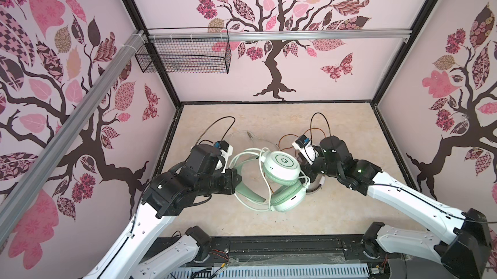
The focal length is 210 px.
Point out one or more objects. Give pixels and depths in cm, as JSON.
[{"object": "black base rail", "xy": [299, 250], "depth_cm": 76.8}, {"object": "black wire basket", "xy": [206, 56], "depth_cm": 80.7}]
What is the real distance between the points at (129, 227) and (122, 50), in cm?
67.1
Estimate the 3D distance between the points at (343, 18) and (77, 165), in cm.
110.3
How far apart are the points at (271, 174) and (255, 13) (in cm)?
69.3
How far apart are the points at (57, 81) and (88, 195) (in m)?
0.35
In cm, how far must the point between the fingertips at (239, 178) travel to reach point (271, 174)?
18.1
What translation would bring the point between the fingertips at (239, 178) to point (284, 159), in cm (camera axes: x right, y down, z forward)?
13.5, -7.9, -10.7
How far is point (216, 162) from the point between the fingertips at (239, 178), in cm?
19.6
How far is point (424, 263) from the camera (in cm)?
73.3
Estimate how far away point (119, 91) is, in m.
0.79
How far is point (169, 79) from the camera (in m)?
1.12
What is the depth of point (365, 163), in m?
0.57
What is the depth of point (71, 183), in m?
0.59
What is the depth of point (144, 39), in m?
0.89
